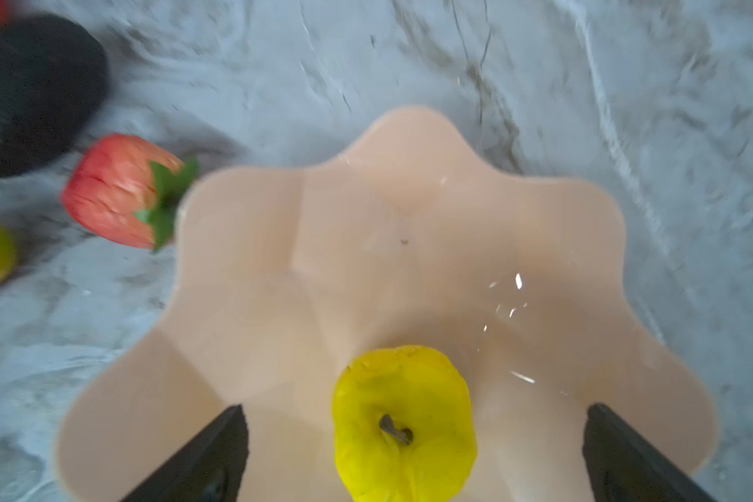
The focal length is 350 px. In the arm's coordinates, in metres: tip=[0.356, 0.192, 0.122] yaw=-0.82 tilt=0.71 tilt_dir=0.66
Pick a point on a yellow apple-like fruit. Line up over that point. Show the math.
Yellow apple-like fruit: pixel (402, 405)
Going straight down, the gripper lands at: (404, 387)
Error right in the picture: about 0.000 m
Error up in the picture: about -0.006 m
Picture right, in the arm's axes = (cos(yaw), sin(yaw)) = (cos(-0.82), sin(-0.82)) = (0.682, -0.731)
Picture up, in the arm's axes = (-sin(yaw), cos(yaw)) = (0.731, 0.682)
Move = error right * picture right + error up * picture up = 0.000 * (0.682, -0.731) + (-0.006) * (0.731, 0.682) = (-0.004, -0.004) m
Target = tip + move = (0.356, 0.192) + (-0.004, -0.004) = (0.352, 0.188) m
Distance to move = sqrt((-0.004)^2 + (-0.004)^2) = 0.006 m
Lined up already (within 0.02 m)? 0.006 < 0.02, so yes
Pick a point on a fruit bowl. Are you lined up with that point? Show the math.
Fruit bowl: pixel (395, 245)
Going straight down, the gripper lands at: (404, 387)
Error right in the picture: about -0.002 m
Error up in the picture: about 0.062 m
Picture right, in the arm's axes = (cos(yaw), sin(yaw)) = (cos(-0.82), sin(-0.82)) = (0.682, -0.731)
Picture up, in the arm's axes = (-sin(yaw), cos(yaw)) = (0.731, 0.682)
Move = error right * picture right + error up * picture up = -0.002 * (0.682, -0.731) + 0.062 * (0.731, 0.682) = (0.044, 0.044) m
Target = tip + move = (0.356, 0.192) + (0.044, 0.044) = (0.400, 0.236) m
Distance to move = sqrt(0.044^2 + 0.044^2) = 0.062 m
Lined up (within 0.02 m)? 0.062 >= 0.02, so no
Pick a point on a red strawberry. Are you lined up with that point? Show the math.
Red strawberry: pixel (129, 183)
Going straight down, the gripper lands at: (404, 387)
Error right in the picture: about -0.128 m
Error up in the picture: about 0.083 m
Picture right, in the arm's axes = (cos(yaw), sin(yaw)) = (cos(-0.82), sin(-0.82)) = (0.682, -0.731)
Picture up, in the arm's axes = (-sin(yaw), cos(yaw)) = (0.731, 0.682)
Move = error right * picture right + error up * picture up = -0.128 * (0.682, -0.731) + 0.083 * (0.731, 0.682) = (-0.027, 0.150) m
Target = tip + move = (0.356, 0.192) + (-0.027, 0.150) = (0.329, 0.342) m
Distance to move = sqrt((-0.027)^2 + 0.150^2) = 0.152 m
Lined up (within 0.02 m)? 0.152 >= 0.02, so no
